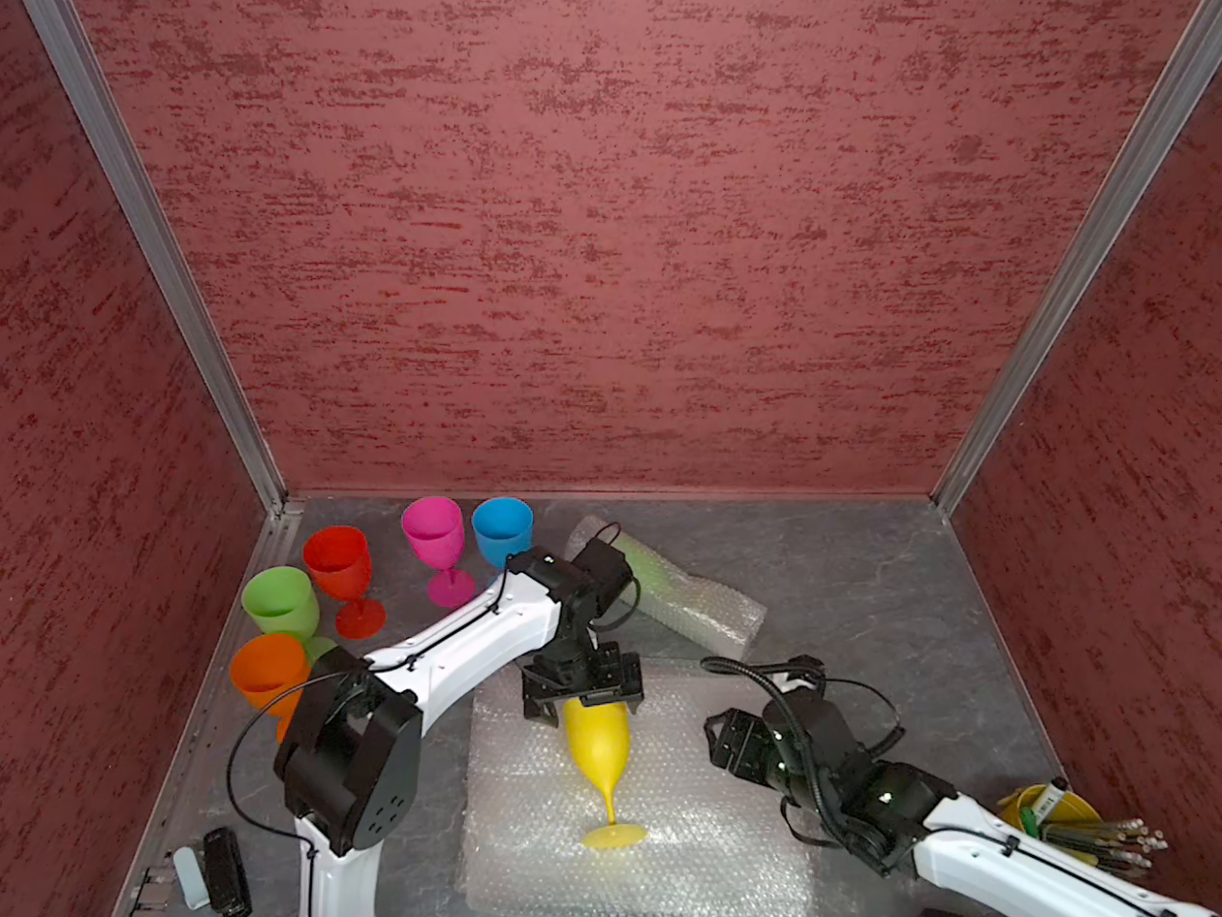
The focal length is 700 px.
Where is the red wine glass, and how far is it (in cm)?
(338, 562), 91.5 cm
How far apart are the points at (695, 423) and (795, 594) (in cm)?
31.6
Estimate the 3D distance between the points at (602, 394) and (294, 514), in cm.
58.8
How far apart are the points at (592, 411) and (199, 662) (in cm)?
70.4
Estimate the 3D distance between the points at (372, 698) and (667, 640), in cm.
59.6
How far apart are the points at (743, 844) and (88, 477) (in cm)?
86.9
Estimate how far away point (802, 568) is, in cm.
114.3
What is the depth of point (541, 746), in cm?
90.6
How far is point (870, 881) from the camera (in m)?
0.84
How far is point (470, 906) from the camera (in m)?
0.75
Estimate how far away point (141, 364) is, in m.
0.89
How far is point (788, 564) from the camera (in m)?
1.14
